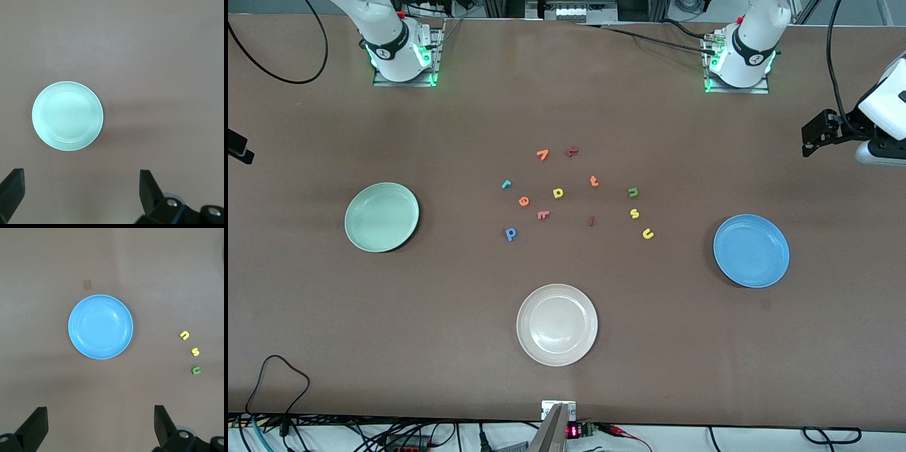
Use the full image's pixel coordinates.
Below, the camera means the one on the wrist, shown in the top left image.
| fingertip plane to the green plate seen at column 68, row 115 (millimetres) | 403 |
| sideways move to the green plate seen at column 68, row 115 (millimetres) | left: 69 |
